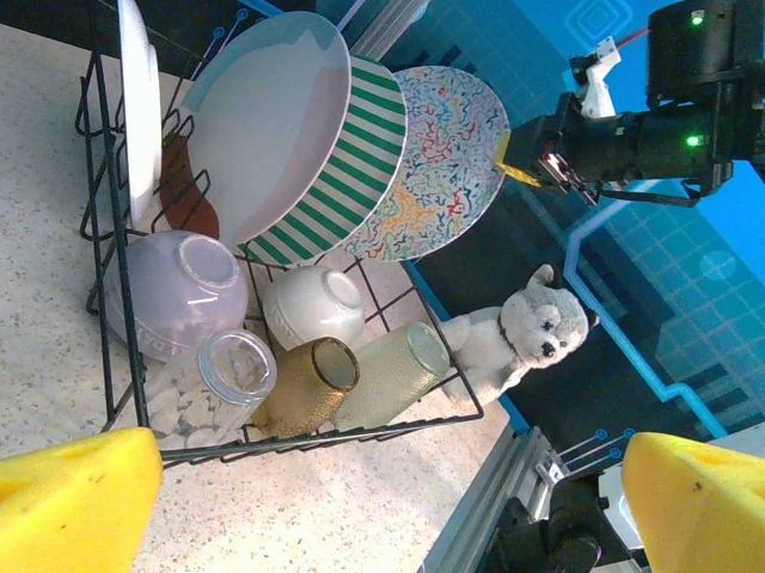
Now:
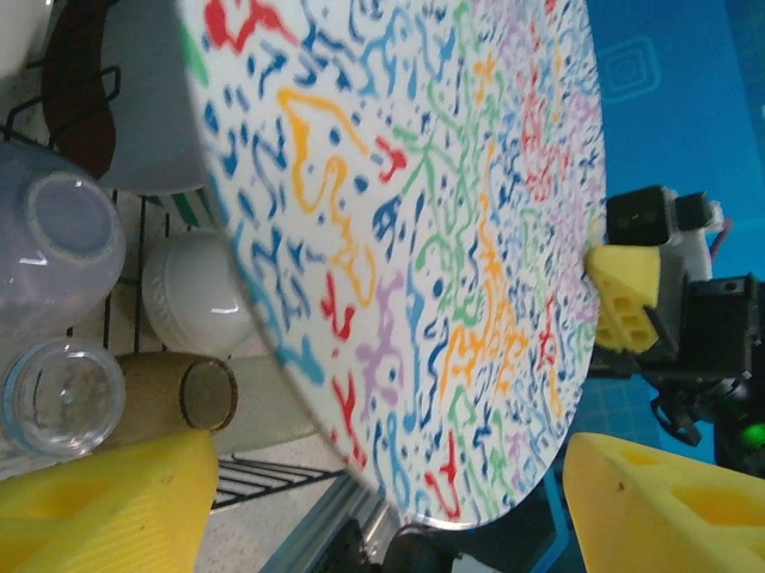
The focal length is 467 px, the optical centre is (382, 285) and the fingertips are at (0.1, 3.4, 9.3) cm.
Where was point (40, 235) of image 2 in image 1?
[192, 273]
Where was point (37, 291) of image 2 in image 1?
[201, 312]
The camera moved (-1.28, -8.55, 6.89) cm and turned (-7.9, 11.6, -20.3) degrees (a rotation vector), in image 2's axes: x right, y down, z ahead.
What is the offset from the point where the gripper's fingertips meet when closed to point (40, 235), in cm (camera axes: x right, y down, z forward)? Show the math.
Match in image 1: (192, 273)
Lens distortion: small
With the camera's turn undone = (192, 273) rotated by (7.9, -11.6, 20.3) degrees = (97, 111)
Disparity in y = 111 - 235 = -124 px
Pixels from centre = 111 - 285 = -174 px
Depth = (focal length · move down - pixels from centre · move ahead) / disparity = (467 · (-8.55) - (-174) · 6.89) / (-124) = (-3992.85 - (-1198.86)) / (-124) = -2793.99 / (-124) = 22.5 cm
Right of the camera ≈ -16.7 cm
Down from the camera ≈ -2.5 cm
From the fingertips = (right, down, depth) - fingertips = (-16.7, -2.5, 22.5) - (0.1, 3.4, 9.3) = (-16.8, -5.9, 13.2) cm
Between the fingers? no
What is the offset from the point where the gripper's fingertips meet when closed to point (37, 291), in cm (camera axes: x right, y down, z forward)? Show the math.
Match in image 1: (201, 312)
Lens distortion: small
With the camera's turn undone = (201, 312) rotated by (7.9, -11.6, 20.3) degrees = (94, 158)
Disparity in y = 158 - 291 = -133 px
Pixels from centre = 158 - 285 = -127 px
Depth = (focal length · move down - pixels from centre · move ahead) / disparity = (467 · (-8.55) - (-127) · 6.89) / (-133) = (-3992.85 - (-875.03)) / (-133) = -3117.82 / (-133) = 23.4 cm
Right of the camera ≈ -17.5 cm
Down from the camera ≈ 0.3 cm
From the fingertips = (right, down, depth) - fingertips = (-17.5, 0.3, 23.4) - (0.1, 3.4, 9.3) = (-17.6, -3.1, 14.1) cm
Between the fingers? no
